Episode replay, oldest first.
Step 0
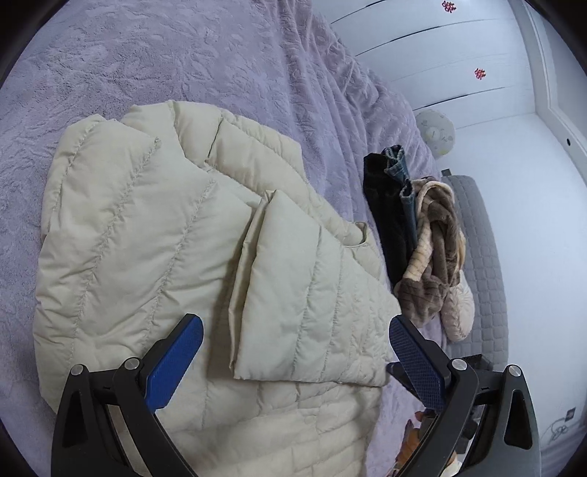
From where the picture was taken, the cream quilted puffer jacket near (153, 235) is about 9.5 centimeters away.
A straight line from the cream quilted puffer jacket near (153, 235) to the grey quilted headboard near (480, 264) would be 147.7 centimeters long.
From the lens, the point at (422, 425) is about 21.3 centimeters away.
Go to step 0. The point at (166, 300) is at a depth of 10.3 centimeters.
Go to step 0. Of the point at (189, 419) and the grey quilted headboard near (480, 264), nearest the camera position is the point at (189, 419).
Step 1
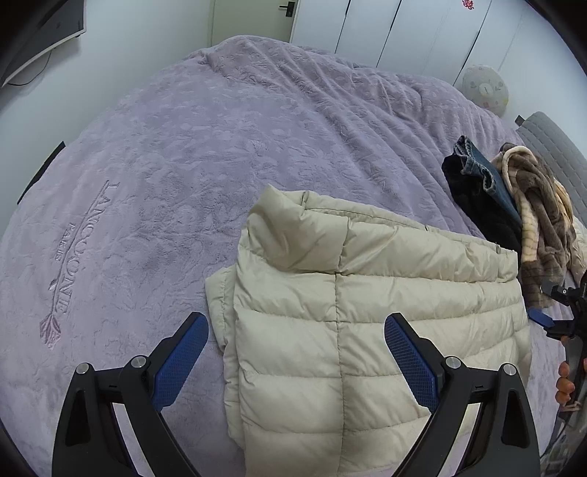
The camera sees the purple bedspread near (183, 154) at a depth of 30.1 centimeters.
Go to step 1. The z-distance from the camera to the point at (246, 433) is 12.9 centimeters.
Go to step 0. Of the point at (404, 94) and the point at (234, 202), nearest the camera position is the point at (234, 202).
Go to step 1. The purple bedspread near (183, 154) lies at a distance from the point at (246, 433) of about 36.5 centimeters.
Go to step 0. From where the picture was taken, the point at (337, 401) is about 21.7 centimeters away.
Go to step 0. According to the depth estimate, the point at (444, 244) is 52.5 centimeters from the camera.
